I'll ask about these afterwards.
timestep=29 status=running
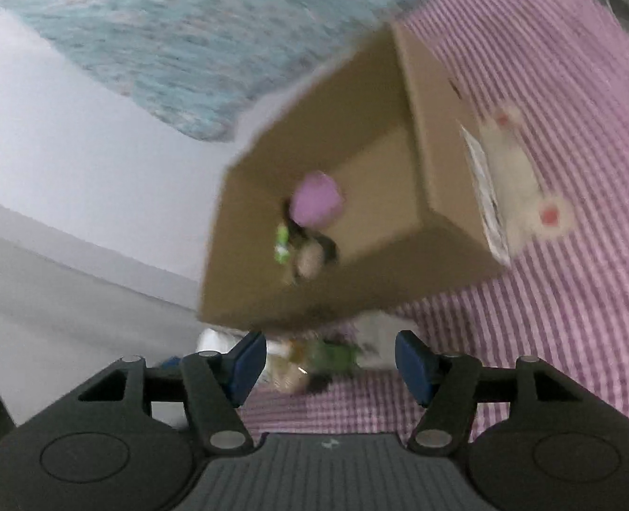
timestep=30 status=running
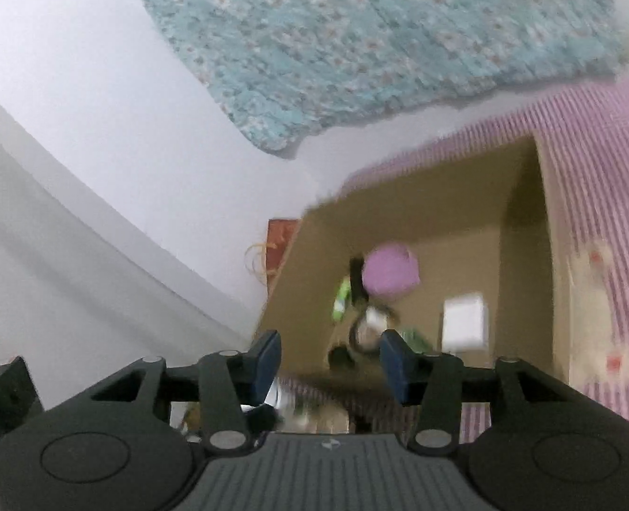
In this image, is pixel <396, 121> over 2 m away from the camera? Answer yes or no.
no
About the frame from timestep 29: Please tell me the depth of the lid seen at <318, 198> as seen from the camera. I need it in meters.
0.42 m
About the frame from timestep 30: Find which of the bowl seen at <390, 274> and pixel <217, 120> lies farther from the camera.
pixel <217, 120>
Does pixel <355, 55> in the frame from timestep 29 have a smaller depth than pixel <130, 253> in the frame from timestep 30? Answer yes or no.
yes
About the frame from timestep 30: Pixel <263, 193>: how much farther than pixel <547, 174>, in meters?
0.94 m
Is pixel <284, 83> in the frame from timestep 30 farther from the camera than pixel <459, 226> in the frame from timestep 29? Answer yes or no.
yes
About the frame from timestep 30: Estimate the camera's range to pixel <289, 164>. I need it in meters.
1.27 m
